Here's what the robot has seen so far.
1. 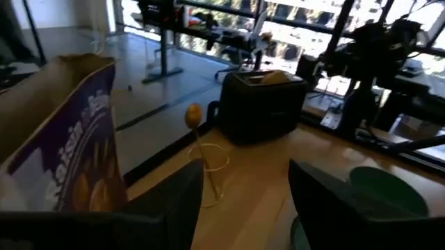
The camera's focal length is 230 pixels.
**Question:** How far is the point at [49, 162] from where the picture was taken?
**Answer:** 13.8 cm

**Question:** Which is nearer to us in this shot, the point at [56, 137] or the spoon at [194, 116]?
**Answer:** the point at [56, 137]

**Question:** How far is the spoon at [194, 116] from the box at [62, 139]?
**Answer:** 30.2 cm

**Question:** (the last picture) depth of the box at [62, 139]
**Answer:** 15.2 cm

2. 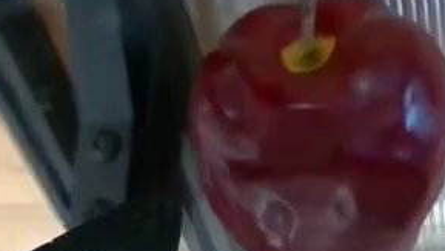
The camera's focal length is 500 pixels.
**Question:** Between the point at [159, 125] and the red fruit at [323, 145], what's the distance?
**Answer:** 6.2 cm

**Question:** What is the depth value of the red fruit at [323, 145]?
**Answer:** 11.2 cm

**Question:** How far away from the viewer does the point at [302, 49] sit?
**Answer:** 11.6 cm

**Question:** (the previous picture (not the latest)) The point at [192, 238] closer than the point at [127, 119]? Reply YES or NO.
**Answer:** YES

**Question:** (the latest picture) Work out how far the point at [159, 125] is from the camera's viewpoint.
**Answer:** 15.7 cm

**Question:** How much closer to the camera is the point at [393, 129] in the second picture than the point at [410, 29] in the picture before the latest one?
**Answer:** 42.3 cm

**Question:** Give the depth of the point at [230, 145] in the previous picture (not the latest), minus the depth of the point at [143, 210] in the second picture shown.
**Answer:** 55.9 cm

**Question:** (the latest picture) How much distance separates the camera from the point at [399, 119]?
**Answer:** 10.8 cm

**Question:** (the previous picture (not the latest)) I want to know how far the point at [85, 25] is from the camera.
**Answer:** 410.9 cm

